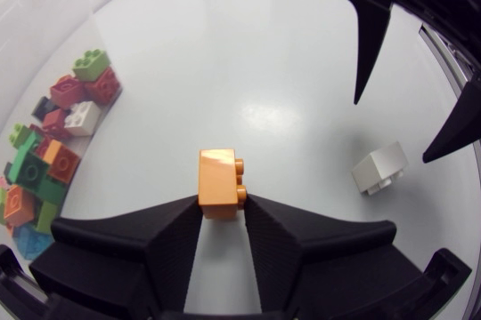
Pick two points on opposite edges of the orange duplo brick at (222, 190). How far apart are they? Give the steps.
Actual span: about 3.7 cm
Edges: (222, 149), (222, 219)
Apparent span = 219 - 149 = 70 px
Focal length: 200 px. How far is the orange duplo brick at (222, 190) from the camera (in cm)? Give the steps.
Depth = focal length * actual span / apparent span = 200 * 3.7 / 70 = 10.6 cm
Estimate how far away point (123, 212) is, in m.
0.140
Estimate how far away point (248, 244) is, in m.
0.119
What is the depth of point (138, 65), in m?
0.228
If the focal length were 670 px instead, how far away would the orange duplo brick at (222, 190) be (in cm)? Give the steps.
Depth = focal length * actual span / apparent span = 670 * 3.7 / 70 = 35.4 cm
